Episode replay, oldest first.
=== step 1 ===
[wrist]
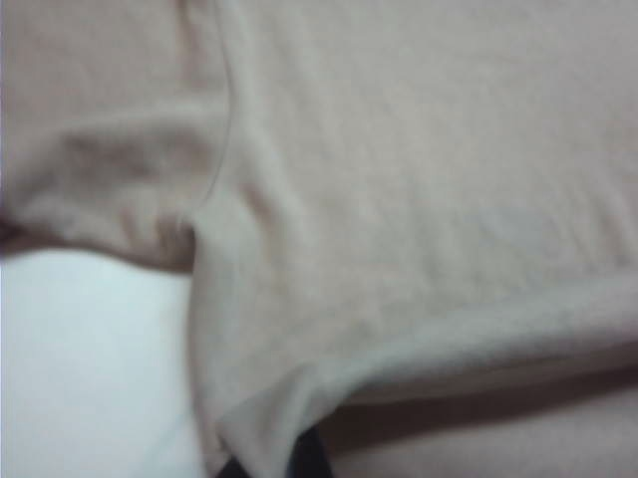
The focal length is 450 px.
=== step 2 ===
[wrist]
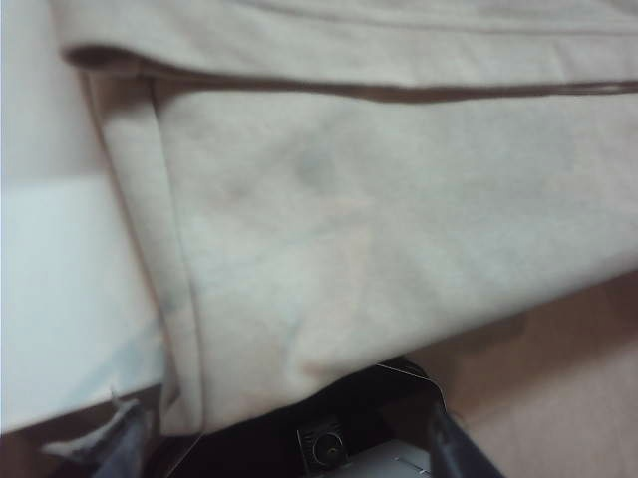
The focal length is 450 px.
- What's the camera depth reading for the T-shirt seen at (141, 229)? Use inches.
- Approximately 4.8 in.
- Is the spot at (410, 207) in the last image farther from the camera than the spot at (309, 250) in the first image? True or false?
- False.
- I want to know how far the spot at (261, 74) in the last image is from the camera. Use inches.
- Approximately 5.3 in.
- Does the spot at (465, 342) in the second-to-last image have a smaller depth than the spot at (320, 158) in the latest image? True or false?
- False.
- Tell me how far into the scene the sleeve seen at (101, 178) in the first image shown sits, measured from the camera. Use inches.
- Approximately 6.7 in.
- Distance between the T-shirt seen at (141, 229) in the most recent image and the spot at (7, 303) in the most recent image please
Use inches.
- Approximately 1.4 in.
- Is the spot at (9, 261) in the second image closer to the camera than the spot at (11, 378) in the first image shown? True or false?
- True.
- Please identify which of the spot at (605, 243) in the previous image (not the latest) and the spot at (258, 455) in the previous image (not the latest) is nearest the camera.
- The spot at (258, 455) in the previous image (not the latest).
